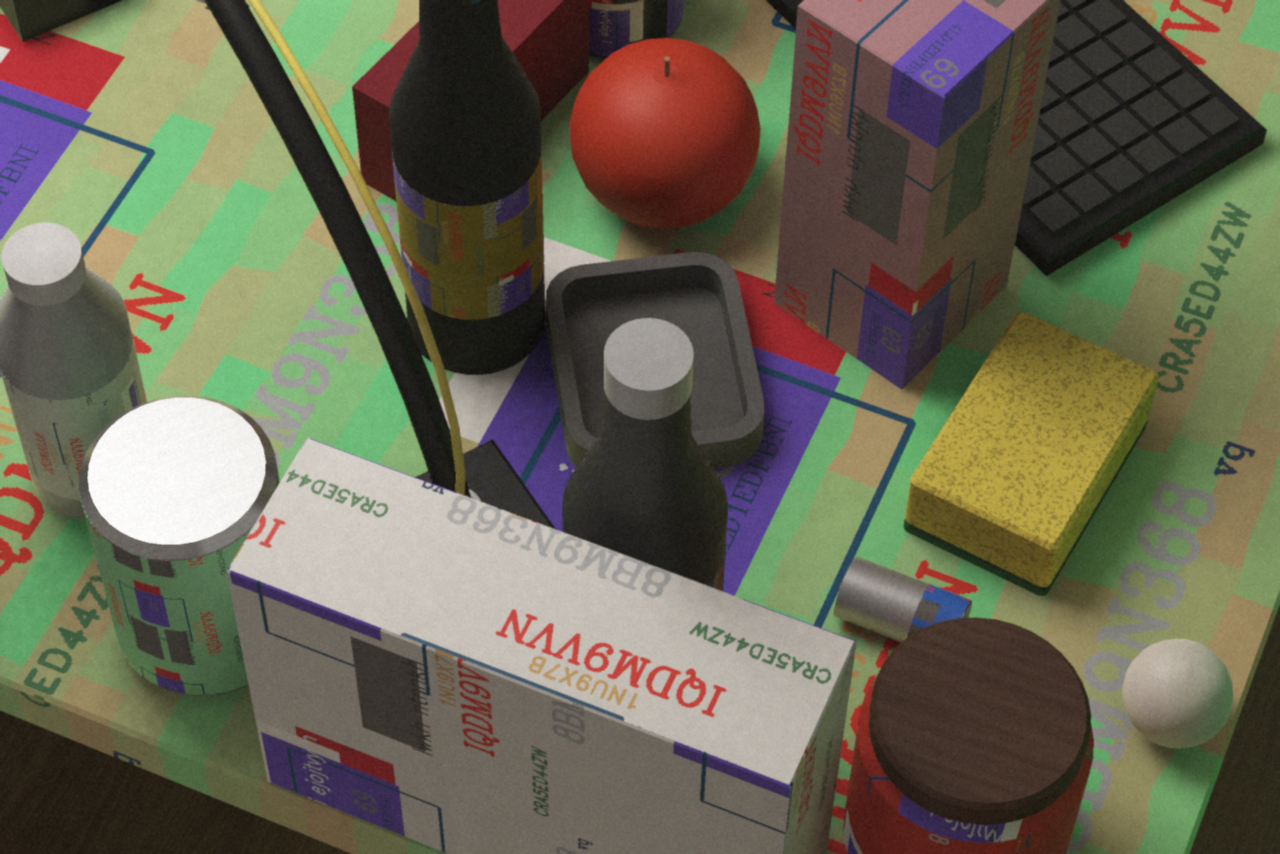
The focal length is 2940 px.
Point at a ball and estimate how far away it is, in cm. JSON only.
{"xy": [1178, 693], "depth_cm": 112.9}
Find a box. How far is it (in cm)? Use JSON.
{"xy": [524, 679], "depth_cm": 99.6}
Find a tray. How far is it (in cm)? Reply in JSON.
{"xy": [678, 300], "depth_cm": 128.1}
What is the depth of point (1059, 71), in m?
1.340
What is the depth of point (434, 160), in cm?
114.7
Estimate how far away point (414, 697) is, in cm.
103.6
